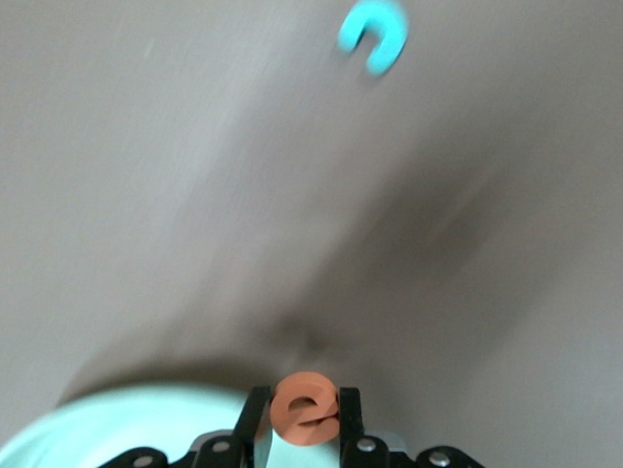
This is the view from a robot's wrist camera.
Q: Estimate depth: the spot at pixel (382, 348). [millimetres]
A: 201 millimetres
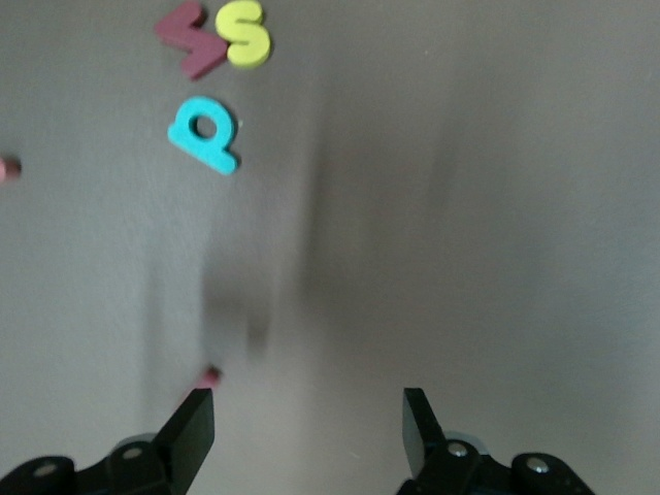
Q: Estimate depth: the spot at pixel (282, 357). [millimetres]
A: 202 millimetres
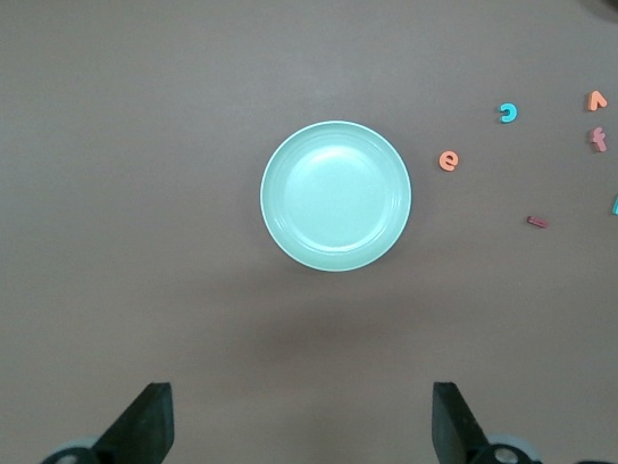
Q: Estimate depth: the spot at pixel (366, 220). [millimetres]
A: 597 millimetres
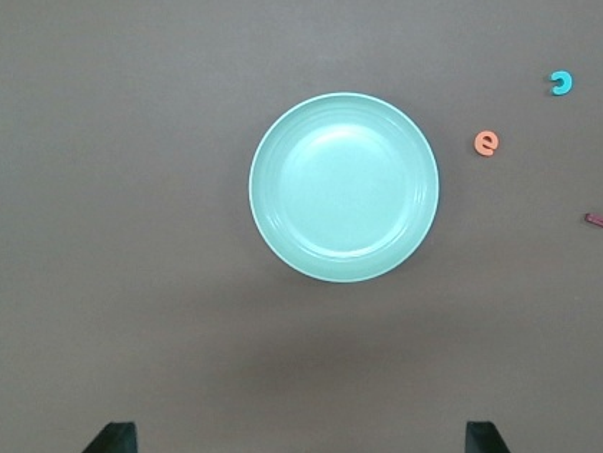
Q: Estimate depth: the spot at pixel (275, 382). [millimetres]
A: 637 millimetres
